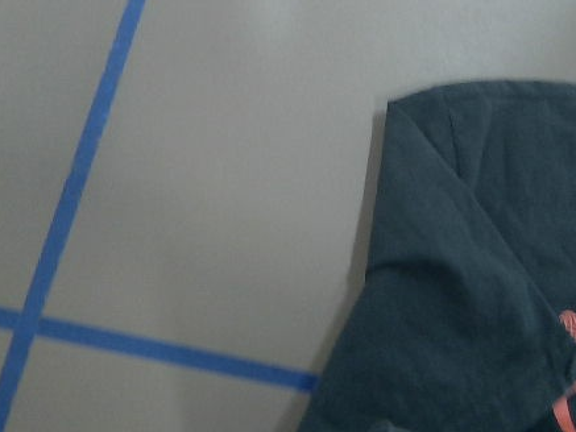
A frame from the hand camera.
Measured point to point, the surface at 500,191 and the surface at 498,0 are 14.6 cm apart.
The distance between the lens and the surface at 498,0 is 42.9 cm.
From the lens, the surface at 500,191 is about 38.6 cm away.
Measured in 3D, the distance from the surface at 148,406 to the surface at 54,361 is 5.1 cm.
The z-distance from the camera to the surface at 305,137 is 37.0 cm.
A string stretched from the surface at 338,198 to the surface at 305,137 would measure 4.2 cm.
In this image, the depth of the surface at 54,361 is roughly 31.1 cm.
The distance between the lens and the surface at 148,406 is 31.4 cm.
